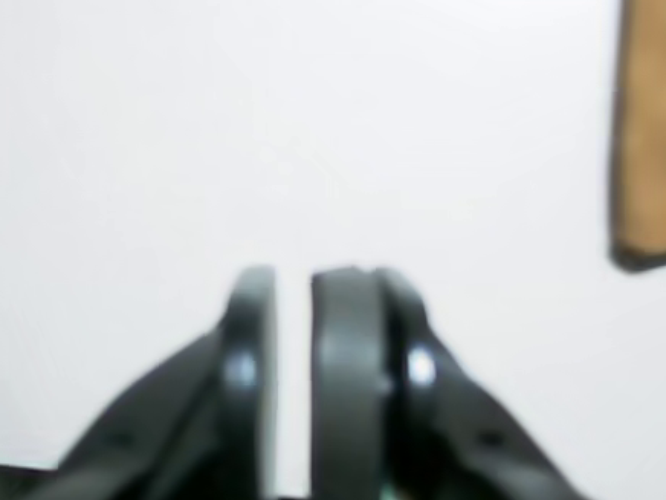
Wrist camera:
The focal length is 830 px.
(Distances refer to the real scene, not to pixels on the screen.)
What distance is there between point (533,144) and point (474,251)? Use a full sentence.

As the crow flies, point (533,144) to point (474,251) is 2.6 centimetres.

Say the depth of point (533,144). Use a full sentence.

From the lens, point (533,144) is about 18.5 centimetres away.

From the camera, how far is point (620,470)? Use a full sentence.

As far as I can tell, point (620,470) is 18.8 centimetres from the camera.

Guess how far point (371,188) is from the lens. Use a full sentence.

Measured from the camera, point (371,188) is 18.9 centimetres away.

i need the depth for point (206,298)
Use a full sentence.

In camera coordinates, point (206,298) has a depth of 19.5 centimetres.

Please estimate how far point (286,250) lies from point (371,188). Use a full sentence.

As the crow flies, point (286,250) to point (371,188) is 2.4 centimetres.

